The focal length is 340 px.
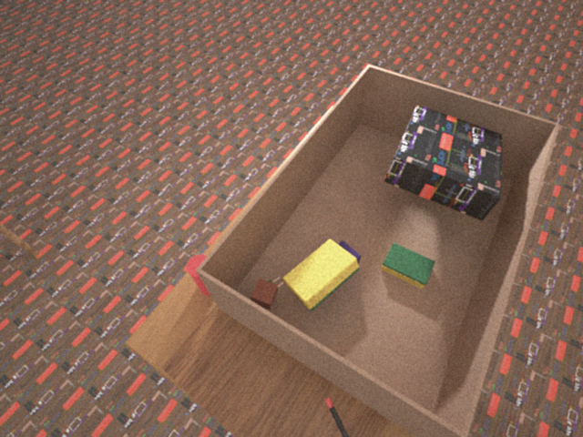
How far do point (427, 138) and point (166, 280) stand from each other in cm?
124.5

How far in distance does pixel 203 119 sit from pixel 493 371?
6.246 ft

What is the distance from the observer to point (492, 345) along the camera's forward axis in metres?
0.440

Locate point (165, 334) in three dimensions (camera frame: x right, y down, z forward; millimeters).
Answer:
(-232, 213, 633)

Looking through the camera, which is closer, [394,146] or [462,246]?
[462,246]

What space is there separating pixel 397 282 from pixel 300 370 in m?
0.247

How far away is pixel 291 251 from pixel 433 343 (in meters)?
0.311

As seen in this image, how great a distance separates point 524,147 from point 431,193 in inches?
11.41

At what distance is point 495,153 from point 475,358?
389mm

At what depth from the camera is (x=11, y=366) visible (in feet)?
4.344

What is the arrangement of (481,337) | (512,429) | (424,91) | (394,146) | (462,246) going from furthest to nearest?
(512,429) > (394,146) > (424,91) > (462,246) > (481,337)

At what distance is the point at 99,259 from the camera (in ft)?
5.158

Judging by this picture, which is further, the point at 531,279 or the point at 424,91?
the point at 531,279

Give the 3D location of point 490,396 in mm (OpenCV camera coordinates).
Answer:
(704, 629, 1217)

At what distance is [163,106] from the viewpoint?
216.2 centimetres

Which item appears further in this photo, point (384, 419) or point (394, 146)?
point (394, 146)

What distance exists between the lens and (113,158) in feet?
6.303

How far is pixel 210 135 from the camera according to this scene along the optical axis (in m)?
2.002

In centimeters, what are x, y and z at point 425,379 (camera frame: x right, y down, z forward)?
(22.3, 26.7, 57.3)

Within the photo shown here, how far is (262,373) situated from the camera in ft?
1.929

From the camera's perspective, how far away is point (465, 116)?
2.447ft

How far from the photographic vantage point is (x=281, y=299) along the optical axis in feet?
2.156

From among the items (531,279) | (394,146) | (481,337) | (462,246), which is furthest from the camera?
(531,279)
